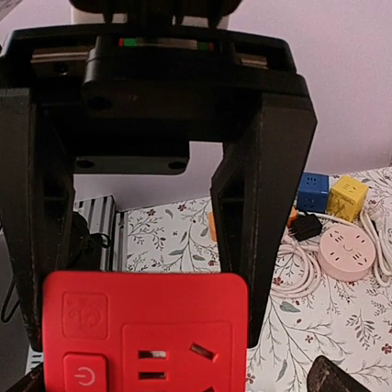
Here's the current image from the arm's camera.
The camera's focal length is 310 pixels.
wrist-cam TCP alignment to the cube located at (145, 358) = Left: 1.0 centimetres / up: 1.9 centimetres
